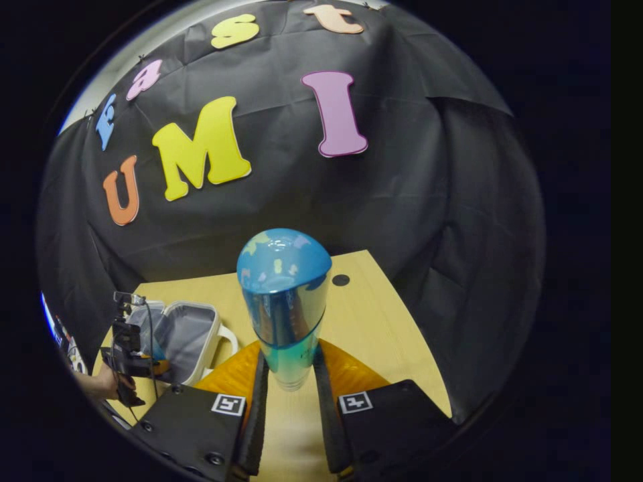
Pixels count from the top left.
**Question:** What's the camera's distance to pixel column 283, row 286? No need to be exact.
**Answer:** Pixel column 283, row 286 appears at a camera distance of 0.06 m.

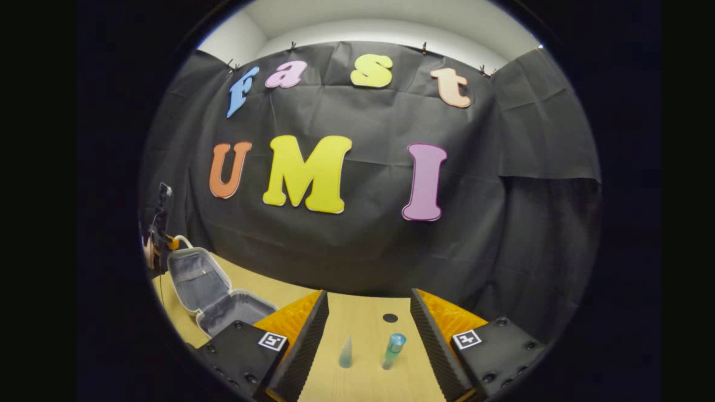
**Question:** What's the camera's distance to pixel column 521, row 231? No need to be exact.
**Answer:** Pixel column 521, row 231 appears at a camera distance of 0.63 m.

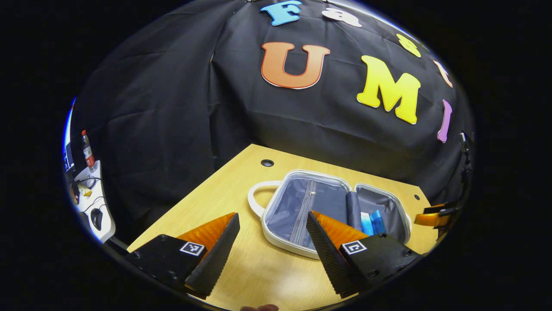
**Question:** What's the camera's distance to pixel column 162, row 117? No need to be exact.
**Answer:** Pixel column 162, row 117 appears at a camera distance of 0.43 m.

